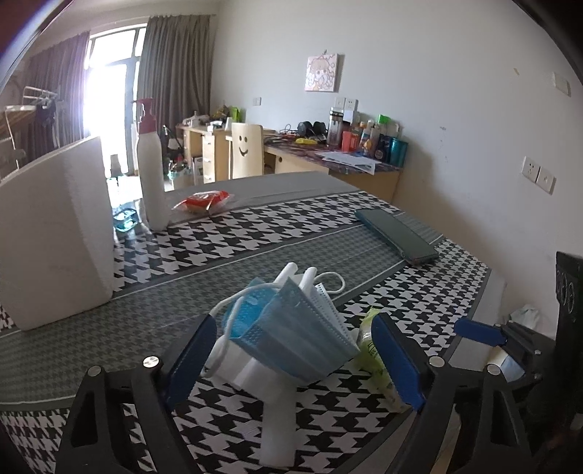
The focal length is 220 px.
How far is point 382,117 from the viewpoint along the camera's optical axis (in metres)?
0.937

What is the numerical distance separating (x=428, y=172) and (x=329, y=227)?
876mm

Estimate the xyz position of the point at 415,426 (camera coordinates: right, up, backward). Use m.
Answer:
(0.034, -0.048, -0.041)

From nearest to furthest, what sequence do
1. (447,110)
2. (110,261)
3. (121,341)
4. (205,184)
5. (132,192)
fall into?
(121,341) → (110,261) → (205,184) → (447,110) → (132,192)

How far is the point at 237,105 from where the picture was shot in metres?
2.084

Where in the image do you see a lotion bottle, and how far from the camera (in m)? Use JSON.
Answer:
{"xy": [151, 171], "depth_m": 0.241}

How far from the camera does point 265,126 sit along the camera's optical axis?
1799 mm

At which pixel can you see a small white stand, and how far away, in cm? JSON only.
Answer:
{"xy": [270, 387], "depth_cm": 12.5}

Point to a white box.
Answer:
(55, 233)

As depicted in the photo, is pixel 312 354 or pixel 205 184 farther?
pixel 205 184

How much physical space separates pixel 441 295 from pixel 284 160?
79.9cm

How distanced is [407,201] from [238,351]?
1.142m

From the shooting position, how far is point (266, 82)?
157.8 centimetres

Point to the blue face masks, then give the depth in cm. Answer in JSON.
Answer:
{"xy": [302, 335], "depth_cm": 11.4}

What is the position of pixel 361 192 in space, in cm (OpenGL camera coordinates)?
(16.7, 14.9, -51.5)

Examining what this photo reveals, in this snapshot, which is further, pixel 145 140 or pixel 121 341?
pixel 145 140

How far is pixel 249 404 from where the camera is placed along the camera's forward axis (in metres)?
0.129

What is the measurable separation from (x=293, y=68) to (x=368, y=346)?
6.154 ft

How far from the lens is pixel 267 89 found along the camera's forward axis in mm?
1601

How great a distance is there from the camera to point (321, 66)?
1087mm

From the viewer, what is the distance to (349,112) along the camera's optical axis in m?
1.048
